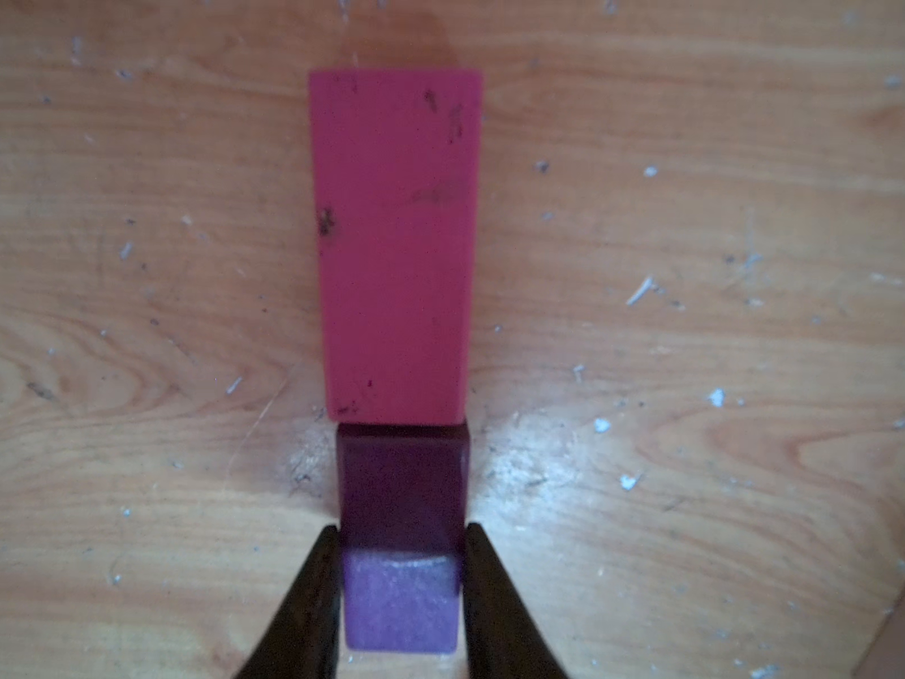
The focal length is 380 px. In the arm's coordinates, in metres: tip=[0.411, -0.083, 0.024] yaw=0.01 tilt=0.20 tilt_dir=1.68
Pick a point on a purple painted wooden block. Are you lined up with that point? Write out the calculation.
Purple painted wooden block: pixel (401, 600)
Spot straight below the gripper: (402, 543)
Gap right in the image ≈ 0.000 m
Gap up in the image ≈ -0.008 m
Image right, in the arm's axes = (cos(yaw), sin(yaw)) = (cos(0.01), sin(0.01)) = (1.000, 0.010)
Image up, in the arm's axes = (-sin(yaw), cos(yaw)) = (-0.010, 1.000)
Move = gap right × image right + gap up × image up = 0.000 × (1.000, 0.010) + (-0.008) × (-0.010, 1.000) = (0.000, -0.008) m
Target = tip + move = (0.411, -0.083) + (0.000, -0.008) = (0.411, -0.091) m
Distance to move = √(0.000² + (-0.008)²) = 0.008 m
Lined up (within 0.02 m)? 0.008 < 0.02, so yes
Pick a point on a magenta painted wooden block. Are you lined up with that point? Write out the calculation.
Magenta painted wooden block: pixel (396, 247)
Spot straight below the gripper: (402, 543)
Gap right in the image ≈ 0.000 m
Gap up in the image ≈ 0.069 m
Image right, in the arm's axes = (cos(yaw), sin(yaw)) = (cos(0.01), sin(0.01)) = (1.000, 0.010)
Image up, in the arm's axes = (-sin(yaw), cos(yaw)) = (-0.010, 1.000)
Move = gap right × image right + gap up × image up = 0.000 × (1.000, 0.010) + 0.069 × (-0.010, 1.000) = (-0.001, 0.069) m
Target = tip + move = (0.411, -0.083) + (-0.001, 0.069) = (0.410, -0.014) m
Distance to move = √((-0.001)² + 0.069²) = 0.069 m
Lined up (within 0.02 m)? 0.069 ≥ 0.02, so no
